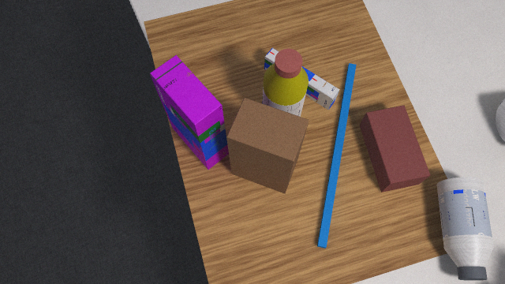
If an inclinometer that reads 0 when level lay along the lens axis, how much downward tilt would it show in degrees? 69
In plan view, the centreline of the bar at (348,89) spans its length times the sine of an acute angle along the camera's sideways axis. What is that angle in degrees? 13
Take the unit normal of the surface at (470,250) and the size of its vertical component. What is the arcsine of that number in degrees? 54
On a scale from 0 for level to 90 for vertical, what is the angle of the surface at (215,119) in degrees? 90
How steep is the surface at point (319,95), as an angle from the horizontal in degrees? 89
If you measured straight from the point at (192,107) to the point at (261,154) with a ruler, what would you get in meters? 0.086
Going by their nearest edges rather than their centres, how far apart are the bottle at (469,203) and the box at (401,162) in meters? 0.015
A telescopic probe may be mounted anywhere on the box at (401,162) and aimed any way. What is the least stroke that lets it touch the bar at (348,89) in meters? 0.018
